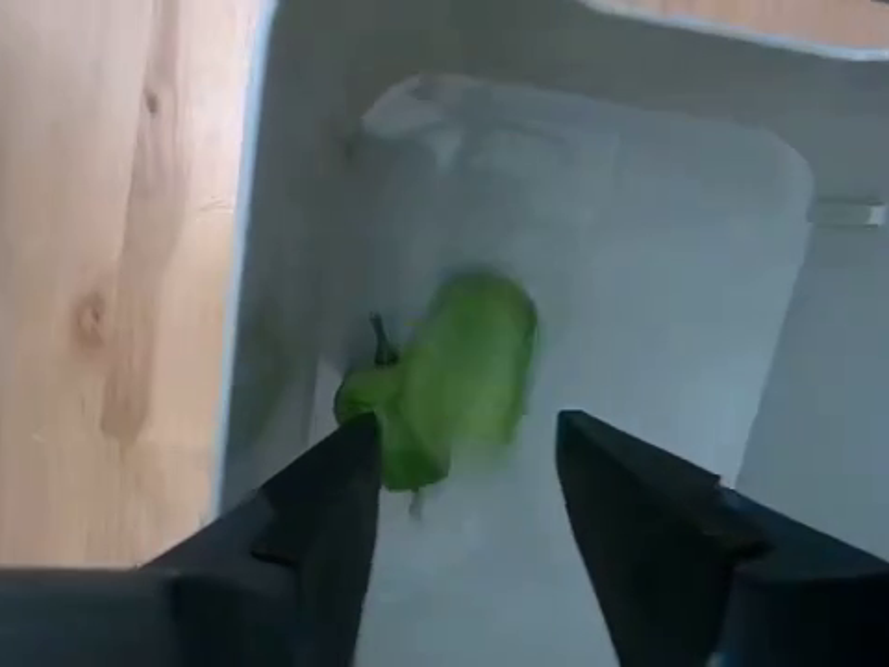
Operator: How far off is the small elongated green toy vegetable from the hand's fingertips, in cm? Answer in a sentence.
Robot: I estimate 3.9 cm.
